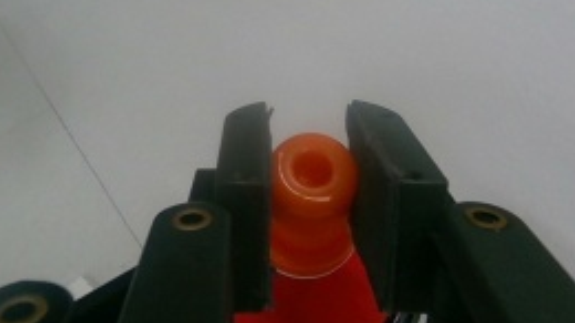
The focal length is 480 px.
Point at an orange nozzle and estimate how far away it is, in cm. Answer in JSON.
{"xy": [315, 171], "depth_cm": 9.5}
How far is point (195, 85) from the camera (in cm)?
21.4
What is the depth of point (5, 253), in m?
0.17
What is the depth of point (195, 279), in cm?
5.7
